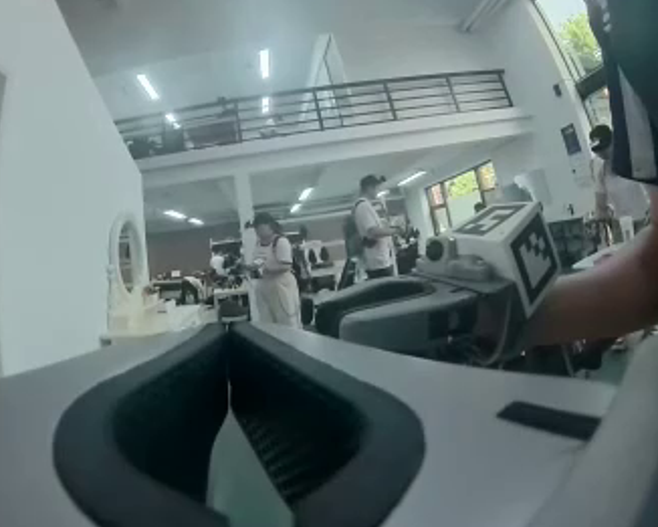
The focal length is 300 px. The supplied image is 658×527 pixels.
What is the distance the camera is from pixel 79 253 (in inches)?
57.47

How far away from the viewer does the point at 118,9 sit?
293.7 centimetres

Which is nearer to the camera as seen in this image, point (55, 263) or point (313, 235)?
point (55, 263)

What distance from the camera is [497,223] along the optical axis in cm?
25.4

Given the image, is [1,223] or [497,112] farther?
[497,112]

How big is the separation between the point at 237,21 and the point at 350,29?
2089 mm

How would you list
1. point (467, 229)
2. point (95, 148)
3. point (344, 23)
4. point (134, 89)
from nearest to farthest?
point (467, 229), point (95, 148), point (134, 89), point (344, 23)

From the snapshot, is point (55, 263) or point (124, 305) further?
point (124, 305)

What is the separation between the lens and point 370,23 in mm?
4736

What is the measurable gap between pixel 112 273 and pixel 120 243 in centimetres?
30.4

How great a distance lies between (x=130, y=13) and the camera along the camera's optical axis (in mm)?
3081

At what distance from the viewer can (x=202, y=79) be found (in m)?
4.419

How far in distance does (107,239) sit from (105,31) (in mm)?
4305

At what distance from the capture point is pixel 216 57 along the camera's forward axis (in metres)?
4.220

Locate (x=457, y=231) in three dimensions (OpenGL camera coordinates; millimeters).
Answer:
(113, 24, -279)

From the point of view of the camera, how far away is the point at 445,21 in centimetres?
505.4

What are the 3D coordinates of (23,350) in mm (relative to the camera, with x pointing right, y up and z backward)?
(-1213, -477, -893)

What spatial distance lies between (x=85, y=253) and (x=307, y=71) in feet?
16.560

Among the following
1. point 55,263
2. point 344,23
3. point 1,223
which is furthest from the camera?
point 344,23

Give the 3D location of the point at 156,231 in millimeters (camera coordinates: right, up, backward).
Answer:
(-3020, 468, -4833)

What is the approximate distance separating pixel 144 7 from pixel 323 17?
125.19 inches

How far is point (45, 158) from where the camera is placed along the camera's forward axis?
1071mm

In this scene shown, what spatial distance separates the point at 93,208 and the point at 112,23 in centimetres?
423.2
